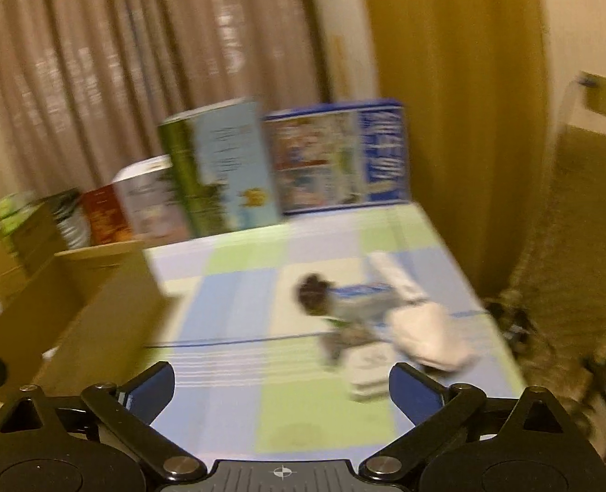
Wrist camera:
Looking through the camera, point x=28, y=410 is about 0.060 meters away.
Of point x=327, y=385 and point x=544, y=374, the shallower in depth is point x=327, y=385.
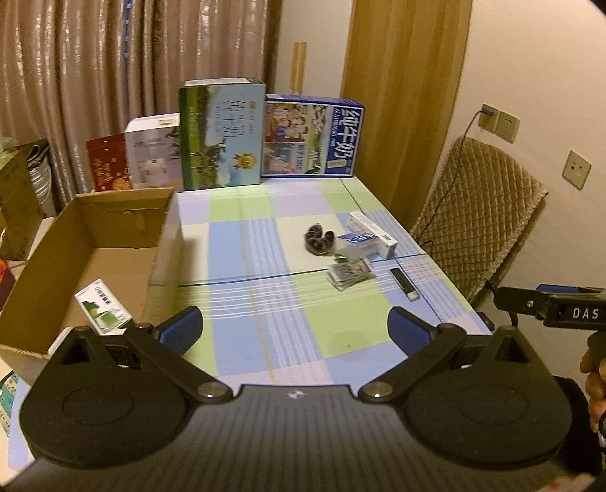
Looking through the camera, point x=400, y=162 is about 1.009 meters away.
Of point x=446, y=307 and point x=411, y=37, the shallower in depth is point x=446, y=307.
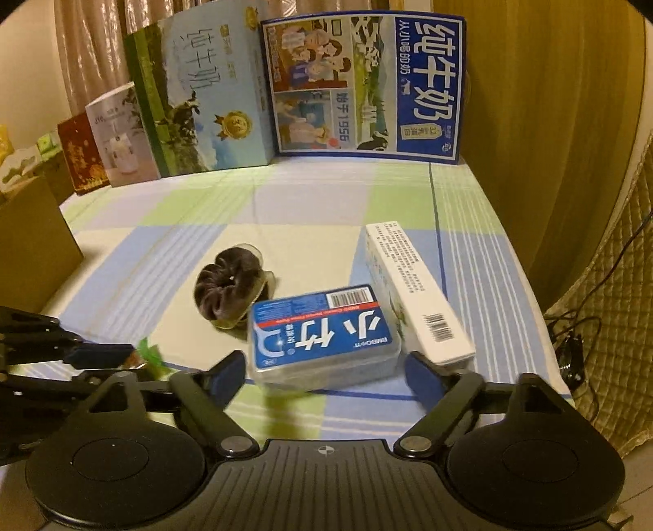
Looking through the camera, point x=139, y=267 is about 0.283 meters away.
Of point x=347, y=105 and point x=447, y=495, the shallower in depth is point x=447, y=495.
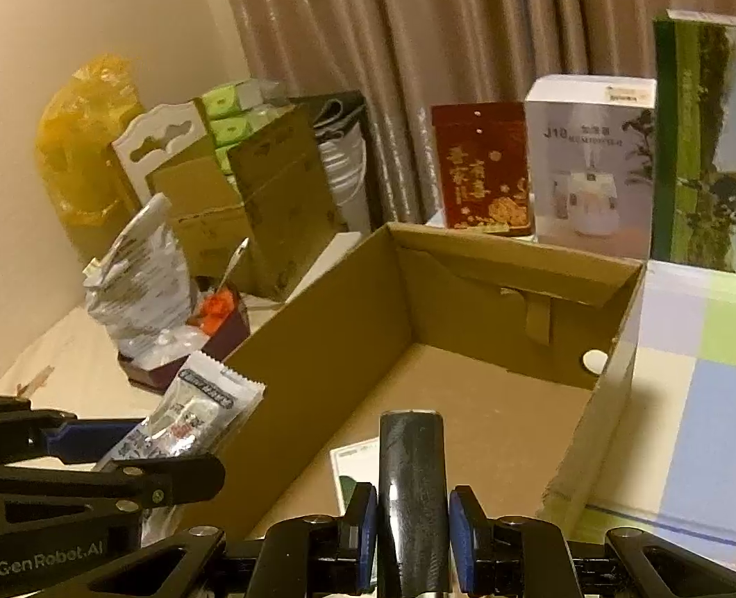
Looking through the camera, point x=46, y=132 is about 1.234 meters away.
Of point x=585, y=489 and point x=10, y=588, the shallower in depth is point x=10, y=588.
